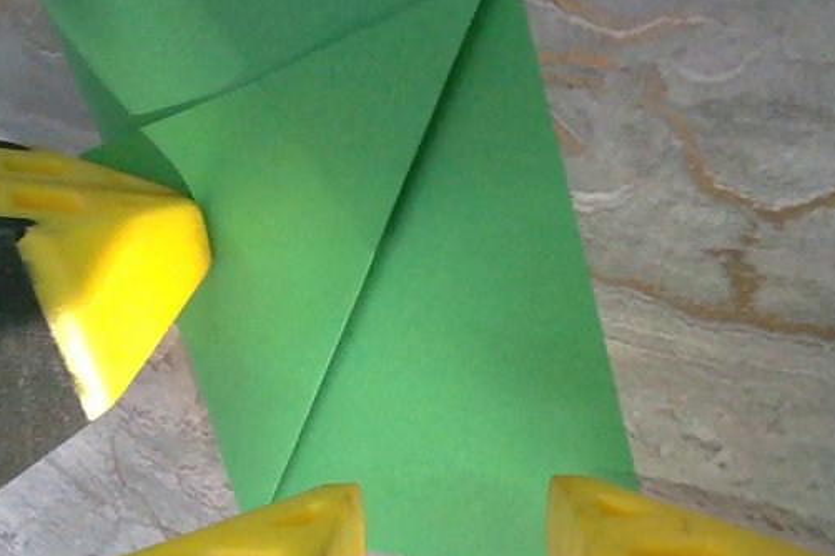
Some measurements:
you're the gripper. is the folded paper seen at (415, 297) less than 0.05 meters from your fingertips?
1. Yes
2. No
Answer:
1
